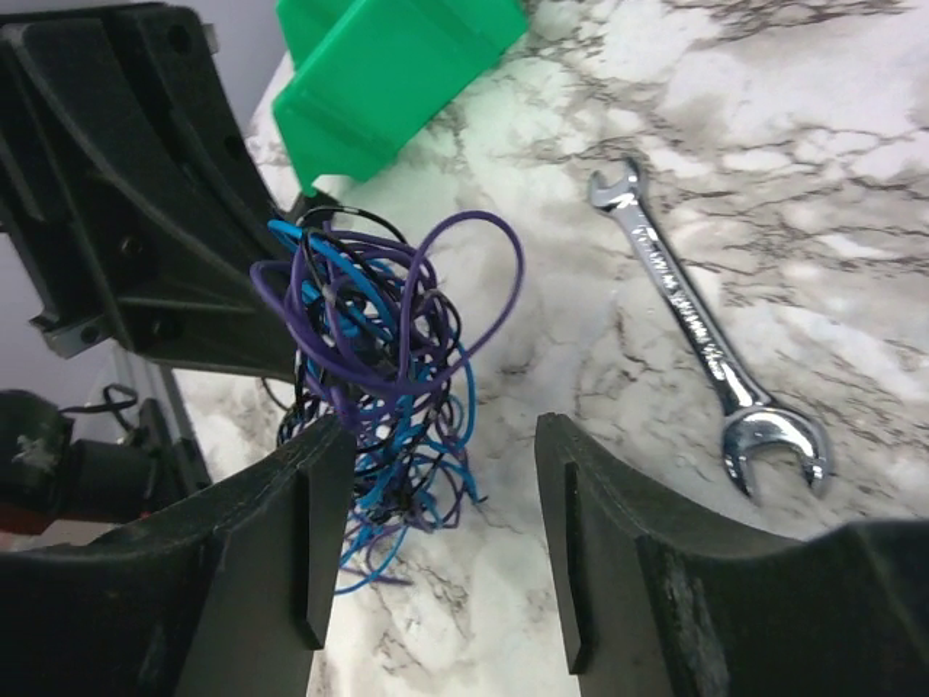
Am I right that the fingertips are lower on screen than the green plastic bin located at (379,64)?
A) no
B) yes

B) yes

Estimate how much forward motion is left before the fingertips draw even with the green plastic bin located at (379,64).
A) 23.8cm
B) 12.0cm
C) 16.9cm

A) 23.8cm

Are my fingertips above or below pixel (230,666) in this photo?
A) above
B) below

A) above

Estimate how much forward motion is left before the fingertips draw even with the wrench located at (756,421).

1.2cm.

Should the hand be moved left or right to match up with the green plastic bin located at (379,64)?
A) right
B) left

B) left

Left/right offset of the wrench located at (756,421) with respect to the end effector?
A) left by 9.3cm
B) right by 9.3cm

B) right by 9.3cm

